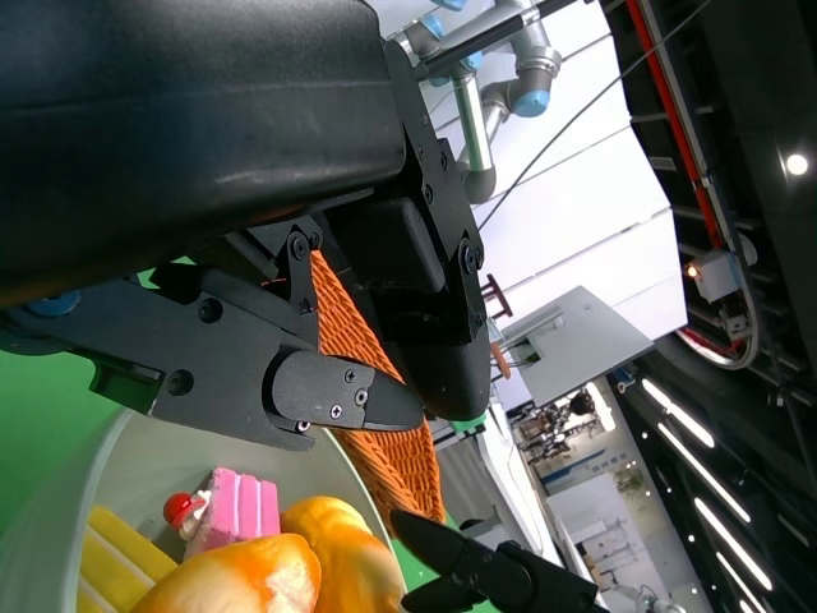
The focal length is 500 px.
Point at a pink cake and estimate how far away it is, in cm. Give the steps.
Location: (236, 510)
Endpoints: (169, 521), (275, 493)
Apparent size = sqrt((275 - 169)^2 + (521 - 493)^2) = 110 px
Actual size: about 4.6 cm
Distance = focal length * actual size / apparent size = 500 * 4.6 / 110 = 20.9 cm
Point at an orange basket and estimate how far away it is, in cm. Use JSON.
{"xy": [401, 454], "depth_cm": 50.2}
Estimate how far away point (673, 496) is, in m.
5.722
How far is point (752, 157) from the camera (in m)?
3.667
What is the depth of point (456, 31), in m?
1.365
